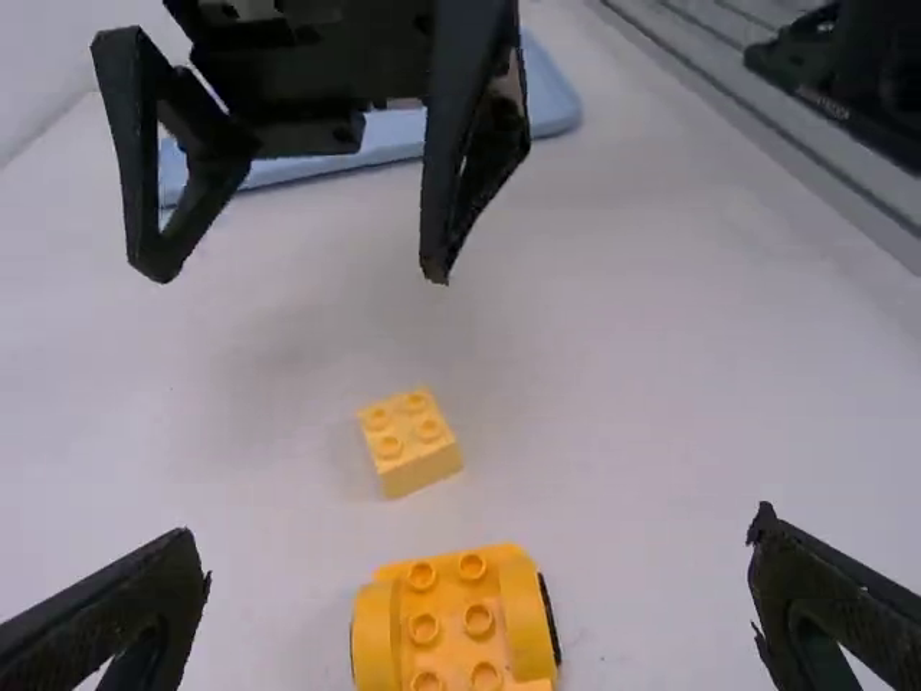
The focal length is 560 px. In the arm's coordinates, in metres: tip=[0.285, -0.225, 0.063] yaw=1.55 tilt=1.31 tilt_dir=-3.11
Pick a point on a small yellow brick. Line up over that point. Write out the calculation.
Small yellow brick: pixel (409, 445)
Where the gripper would land: below the picture
Offset right in the picture ~ -0.040 m
Offset up in the picture ~ 0.091 m
Picture right, in the arm's axes = (cos(yaw), sin(yaw)) = (cos(1.55), sin(1.55)) = (0.021, 1.000)
Picture up, in the arm's axes = (-sin(yaw), cos(yaw)) = (-1.000, 0.021)
Move = offset right * picture right + offset up * picture up = -0.040 * (0.021, 1.000) + 0.091 * (-1.000, 0.021) = (-0.092, -0.038) m
New position = tip + move = (0.285, -0.225) + (-0.092, -0.038) = (0.193, -0.263) m
Length of the move = sqrt((-0.092)**2 + (-0.038)**2) = 0.100 m
Lined up before the move (within 0.02 m)? 0.100 >= 0.02, so no
